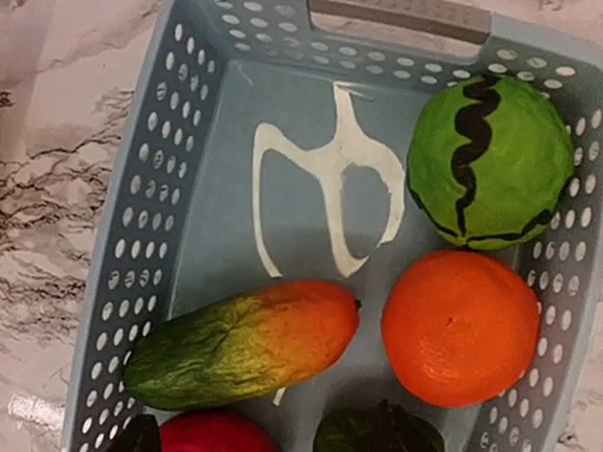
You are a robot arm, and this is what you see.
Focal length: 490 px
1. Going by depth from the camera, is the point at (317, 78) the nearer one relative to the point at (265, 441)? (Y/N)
N
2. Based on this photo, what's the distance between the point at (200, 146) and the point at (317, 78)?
0.078 m
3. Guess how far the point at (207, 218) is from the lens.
0.275 m
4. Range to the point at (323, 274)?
0.268 m
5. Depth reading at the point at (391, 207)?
0.266 m
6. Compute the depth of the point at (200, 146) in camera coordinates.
0.268 m
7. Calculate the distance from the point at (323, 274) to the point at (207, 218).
0.073 m
